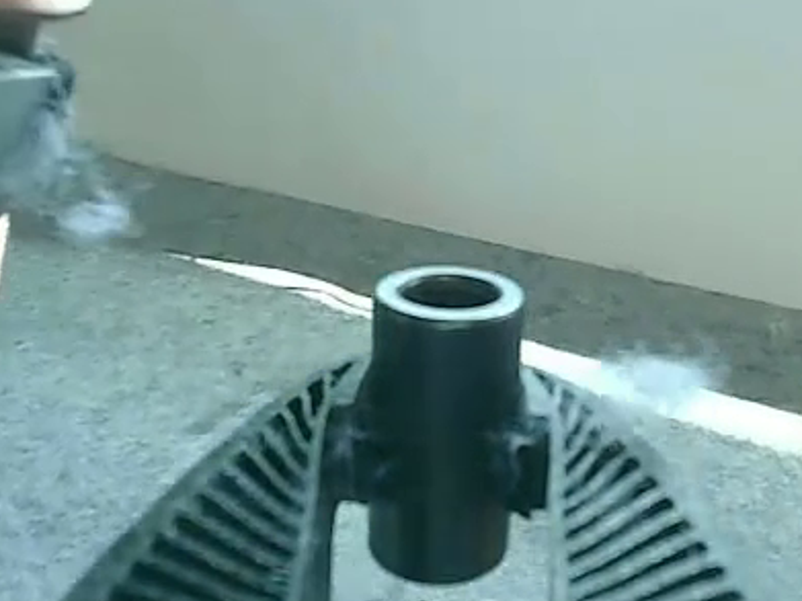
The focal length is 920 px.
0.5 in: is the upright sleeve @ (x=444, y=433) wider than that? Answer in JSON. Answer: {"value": true}
